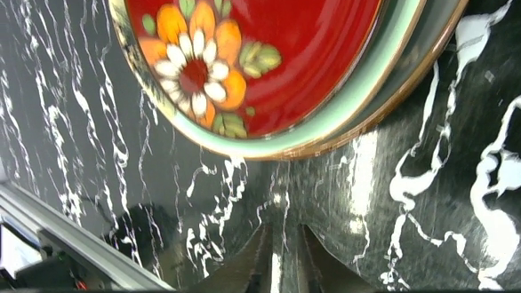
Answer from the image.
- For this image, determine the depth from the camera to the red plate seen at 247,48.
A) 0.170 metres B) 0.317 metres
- A
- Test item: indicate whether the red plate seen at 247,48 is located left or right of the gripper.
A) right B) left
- B
